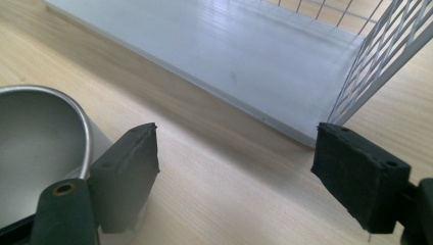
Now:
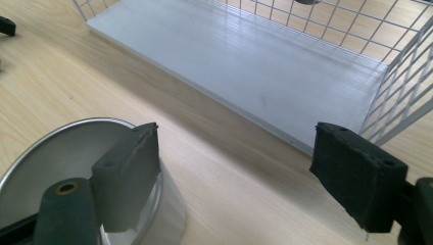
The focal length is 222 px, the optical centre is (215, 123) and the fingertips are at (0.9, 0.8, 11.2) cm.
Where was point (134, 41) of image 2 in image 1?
[95, 17]
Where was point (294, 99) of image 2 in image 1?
[267, 74]
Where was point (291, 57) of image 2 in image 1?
[265, 31]
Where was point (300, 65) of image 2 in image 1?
[274, 39]
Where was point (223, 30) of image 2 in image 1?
[193, 4]
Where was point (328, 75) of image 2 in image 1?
[303, 49]
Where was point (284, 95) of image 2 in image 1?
[256, 70]
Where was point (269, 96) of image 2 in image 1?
[240, 72]
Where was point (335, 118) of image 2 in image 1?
[311, 93]
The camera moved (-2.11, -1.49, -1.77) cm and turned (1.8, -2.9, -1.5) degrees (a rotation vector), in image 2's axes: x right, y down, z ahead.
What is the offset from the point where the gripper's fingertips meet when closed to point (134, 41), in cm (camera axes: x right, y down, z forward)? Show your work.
In image 1: (95, 17)
Lens distortion: small
With the camera's turn undone = (95, 17) rotated by (-1.8, 2.9, 1.5) degrees = (113, 25)
Shift in x = 113 − 134 = -21 px
Pixels from centre = 113 − 215 = -102 px
Depth = (focal length × move right − pixels from centre × move ahead) / shift = (222 × (-2.11) − (-102) × (-1.77)) / (-21) = (-468.42 − 180.54) / (-21) = -648.96 / (-21) = 30.9 cm
Right of the camera = (x − centre x) × depth / focal length = (134 − 215) × 30.9 / 222 = -11.3 cm
Down from the camera = (y − centre y) × depth / focal length = (41 − 123) × 30.9 / 222 = -11.4 cm
From the fingertips = (right, down, depth) − fingertips = (-11.3, -11.4, 30.9) − (0.9, 0.8, 11.2) = (-12.2, -12.2, 19.7) cm
Would closing now pinch that exact spot? no
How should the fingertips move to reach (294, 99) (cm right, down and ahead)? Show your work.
In image 1: (267, 74)
Lens distortion: small
With the camera's turn undone = (267, 74) rotated by (-1.8, 2.9, 1.5) degrees = (280, 82)
Shift in y = 82 − 99 = -17 px
Pixels from centre = 82 − 123 = -41 px
Depth = (focal length × move down − pixels from centre × move ahead) / shift = (222 × (-1.49) − (-41) × (-1.77)) / (-17) = (-330.78 − 72.57) / (-17) = -403.35 / (-17) = 23.7 cm
Right of the camera = (x − centre x) × depth / focal length = (294 − 215) × 23.7 / 222 = 8.4 cm
Down from the camera = (y − centre y) × depth / focal length = (99 − 123) × 23.7 / 222 = -2.6 cm
From the fingertips = (right, down, depth) − fingertips = (8.4, -2.6, 23.7) − (0.9, 0.8, 11.2) = (7.5, -3.4, 12.5) cm
Would closing now pinch that exact spot? no
